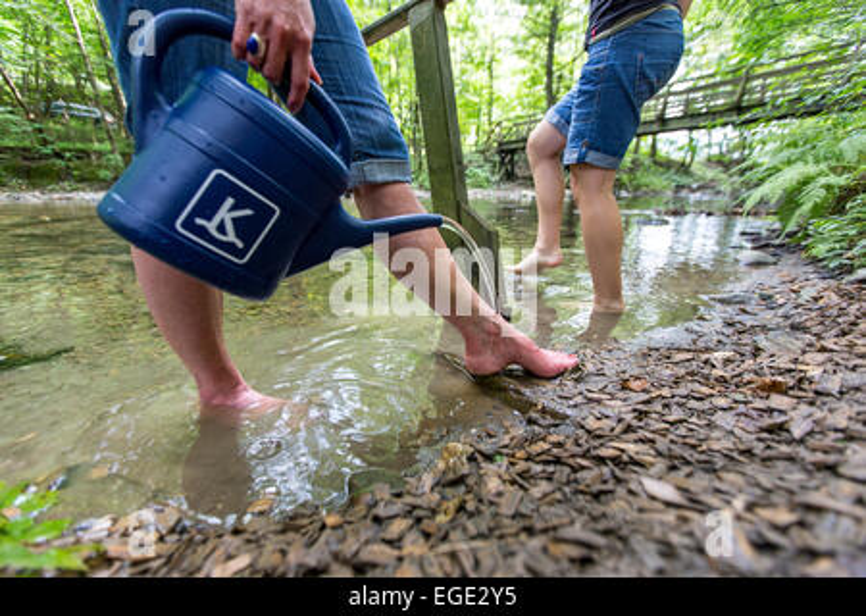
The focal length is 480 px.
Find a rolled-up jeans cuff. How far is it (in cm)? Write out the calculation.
Pixel: (380, 172)
Opposite edges: (351, 176), (410, 168)
Span in pixels = √((410 − 351)² + (176 − 168)²) = 60 px
Physical span ≈ 10.9 cm
Distance = focal length × physical span / span in pixels = 480 × 10.9 / 60 = 87.2 cm
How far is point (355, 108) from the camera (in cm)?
82.9
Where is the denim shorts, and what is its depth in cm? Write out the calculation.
Pixel: (618, 89)
Opposite edges: (566, 164), (672, 10)
Span in pixels = √((672 − 566)² + (164 − 10)²) = 187 px
Physical span ≈ 46.4 cm
Distance = focal length × physical span / span in pixels = 480 × 46.4 / 187 = 119.1 cm
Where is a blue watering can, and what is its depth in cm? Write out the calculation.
Pixel: (233, 176)
Opposite edges: (133, 99), (337, 249)
Span in pixels = √((337 − 133)² + (249 − 99)²) = 253 px
Physical span ≈ 30.6 cm
Distance = focal length × physical span / span in pixels = 480 × 30.6 / 253 = 58.1 cm
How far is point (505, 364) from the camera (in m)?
0.977
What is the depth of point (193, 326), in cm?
82.1
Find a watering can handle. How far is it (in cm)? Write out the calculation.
Pixel: (214, 27)
Opposite edges: (133, 56), (345, 122)
Span in pixels = √((345 − 133)² + (122 − 56)²) = 222 px
Physical span ≈ 27.3 cm
Distance = focal length × physical span / span in pixels = 480 × 27.3 / 222 = 59.0 cm
